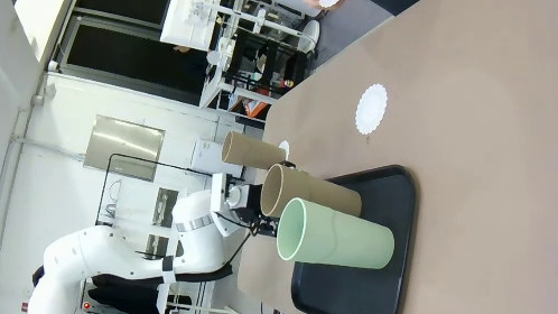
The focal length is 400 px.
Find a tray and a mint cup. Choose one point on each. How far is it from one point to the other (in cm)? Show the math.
Tray: pixel (343, 296), depth ≈ 66.4 cm
Mint cup: pixel (316, 234), depth ≈ 51.0 cm
Difference in the image plane ≈ 14.2 cm
Depth difference = 66.4 - 51.0 = 15.4 cm
Straight-line distance = √(difference in the image plane² + depth difference²) = √(14.2² + 15.4²) = 20.9 cm
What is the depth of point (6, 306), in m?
3.900
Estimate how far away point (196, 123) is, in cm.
457.7
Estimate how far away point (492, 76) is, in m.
0.414
